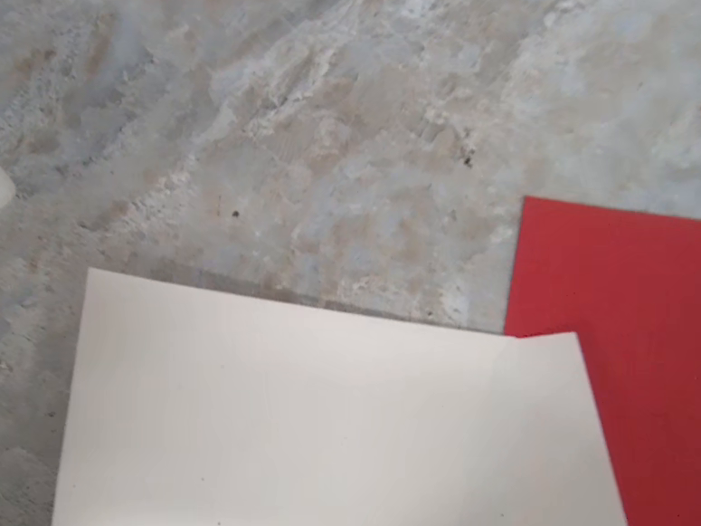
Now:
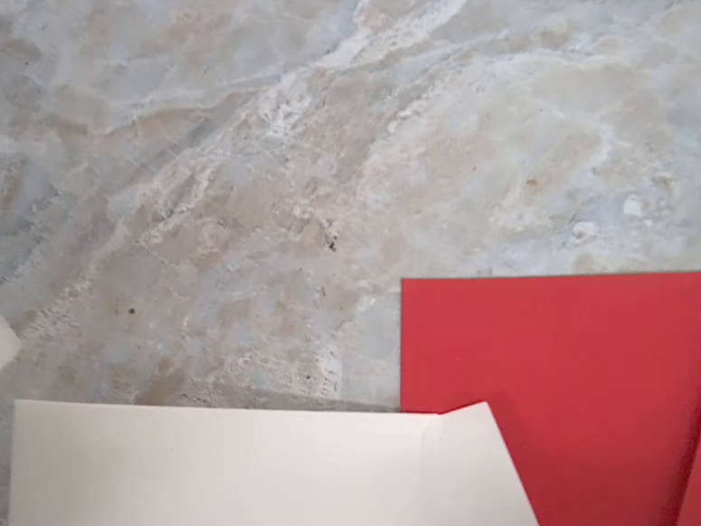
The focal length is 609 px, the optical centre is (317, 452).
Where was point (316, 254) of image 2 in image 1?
[448, 170]
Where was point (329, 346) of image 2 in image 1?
[456, 280]
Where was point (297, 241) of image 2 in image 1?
[427, 151]
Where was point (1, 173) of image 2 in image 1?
[86, 27]
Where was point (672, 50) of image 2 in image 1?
out of view
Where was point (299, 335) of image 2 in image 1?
[423, 263]
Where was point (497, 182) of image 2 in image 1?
[664, 105]
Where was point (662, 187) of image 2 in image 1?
out of view
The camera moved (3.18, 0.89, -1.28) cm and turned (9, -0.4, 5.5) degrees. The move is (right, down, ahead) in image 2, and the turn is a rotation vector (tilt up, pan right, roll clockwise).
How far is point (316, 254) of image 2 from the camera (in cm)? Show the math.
Match in image 1: (448, 170)
Lens distortion: small, but non-square pixels can throw off triangulation
Depth ≈ 19.0 cm
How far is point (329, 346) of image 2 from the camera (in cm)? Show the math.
Match in image 1: (456, 280)
Lens distortion: small, but non-square pixels can throw off triangulation
Depth ≈ 18.1 cm
